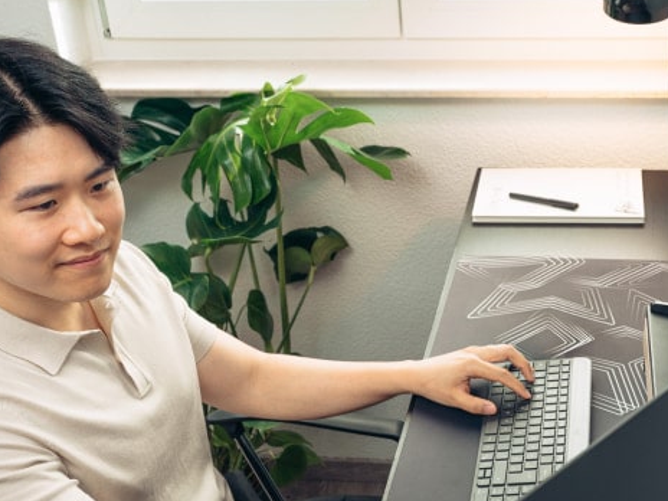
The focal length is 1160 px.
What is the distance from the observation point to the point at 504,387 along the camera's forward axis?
1.50m

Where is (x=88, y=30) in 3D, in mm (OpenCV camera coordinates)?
(-512, -457, 2454)

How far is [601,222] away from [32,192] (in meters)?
1.03

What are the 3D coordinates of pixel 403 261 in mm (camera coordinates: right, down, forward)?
(147, 23, 2427)

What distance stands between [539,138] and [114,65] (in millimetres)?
905

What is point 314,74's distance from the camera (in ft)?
7.70

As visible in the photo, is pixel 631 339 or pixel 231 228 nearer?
pixel 631 339

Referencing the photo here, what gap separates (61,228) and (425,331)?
4.26ft

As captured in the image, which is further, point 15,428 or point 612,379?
point 612,379

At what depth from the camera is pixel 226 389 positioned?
1.66m

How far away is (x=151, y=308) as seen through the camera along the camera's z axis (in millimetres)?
1543

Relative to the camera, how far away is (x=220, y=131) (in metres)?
2.14

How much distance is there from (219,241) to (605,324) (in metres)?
0.80

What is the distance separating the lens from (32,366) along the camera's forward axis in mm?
1334

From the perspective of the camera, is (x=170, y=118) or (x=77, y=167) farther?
(x=170, y=118)

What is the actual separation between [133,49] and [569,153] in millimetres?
928

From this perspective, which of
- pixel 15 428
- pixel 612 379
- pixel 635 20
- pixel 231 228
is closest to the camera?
pixel 15 428

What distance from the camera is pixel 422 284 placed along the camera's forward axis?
245 centimetres

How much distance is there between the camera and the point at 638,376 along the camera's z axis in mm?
1489

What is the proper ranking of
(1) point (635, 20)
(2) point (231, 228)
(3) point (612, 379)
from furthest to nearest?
(2) point (231, 228) > (1) point (635, 20) > (3) point (612, 379)

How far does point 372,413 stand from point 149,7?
1.17m

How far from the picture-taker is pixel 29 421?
130cm

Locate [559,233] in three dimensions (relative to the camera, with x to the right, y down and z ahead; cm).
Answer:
(38, -3, 194)
